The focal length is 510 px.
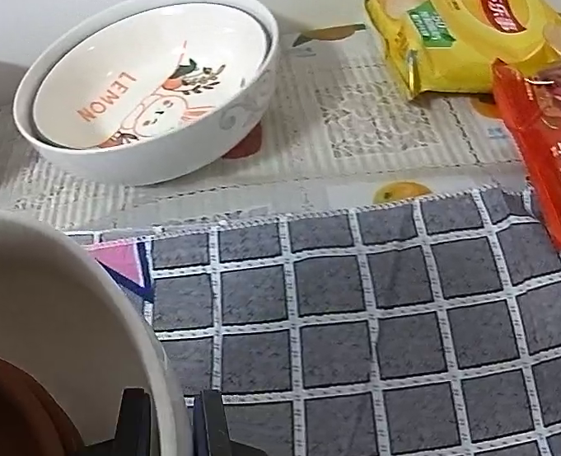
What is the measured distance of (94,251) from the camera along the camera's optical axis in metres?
0.306

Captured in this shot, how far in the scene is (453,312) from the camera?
26.7 centimetres

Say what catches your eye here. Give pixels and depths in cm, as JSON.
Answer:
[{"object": "checked cloth", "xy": [450, 340], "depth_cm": 25.8}]

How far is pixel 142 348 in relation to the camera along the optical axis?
0.089m

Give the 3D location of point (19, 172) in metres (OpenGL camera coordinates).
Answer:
(-0.215, 0.050, -0.382)

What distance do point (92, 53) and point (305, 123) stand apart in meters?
0.187

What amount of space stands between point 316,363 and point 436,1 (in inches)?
11.05

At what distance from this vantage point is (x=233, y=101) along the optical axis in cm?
28.8

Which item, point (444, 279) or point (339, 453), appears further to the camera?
point (444, 279)

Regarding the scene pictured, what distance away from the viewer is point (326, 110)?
1.226ft

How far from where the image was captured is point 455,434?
0.229m

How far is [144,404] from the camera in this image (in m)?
0.097

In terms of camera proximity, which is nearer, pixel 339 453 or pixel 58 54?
pixel 339 453

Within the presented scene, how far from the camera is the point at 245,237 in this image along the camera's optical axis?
11.89 inches

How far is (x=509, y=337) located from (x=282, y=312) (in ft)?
0.422

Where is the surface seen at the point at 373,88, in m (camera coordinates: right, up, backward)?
(0.076, 0.108, -0.385)

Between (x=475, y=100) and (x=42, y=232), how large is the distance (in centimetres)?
35.0

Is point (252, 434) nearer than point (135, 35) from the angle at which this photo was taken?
Yes
